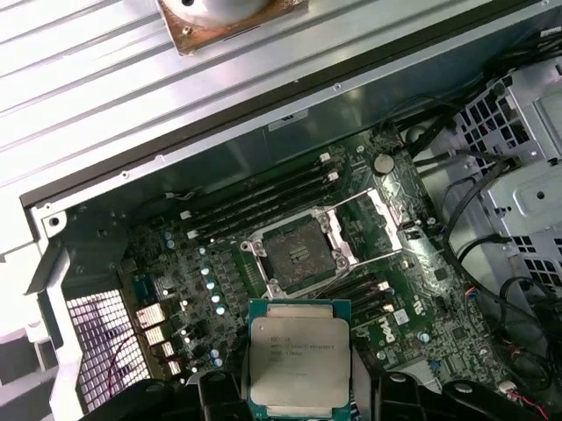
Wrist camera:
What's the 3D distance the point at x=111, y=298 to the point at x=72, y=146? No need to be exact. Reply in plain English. 19 centimetres
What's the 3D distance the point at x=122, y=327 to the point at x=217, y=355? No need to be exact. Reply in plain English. 9 centimetres
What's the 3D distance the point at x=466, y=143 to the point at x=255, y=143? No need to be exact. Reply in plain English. 24 centimetres
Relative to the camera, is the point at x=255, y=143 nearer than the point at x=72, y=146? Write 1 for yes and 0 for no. 1
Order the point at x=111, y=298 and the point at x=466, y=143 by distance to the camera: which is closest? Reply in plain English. It's the point at x=111, y=298.
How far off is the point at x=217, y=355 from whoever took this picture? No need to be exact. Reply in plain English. 33 centimetres from the camera.
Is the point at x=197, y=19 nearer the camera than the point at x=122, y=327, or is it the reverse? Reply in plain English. The point at x=122, y=327, I think.
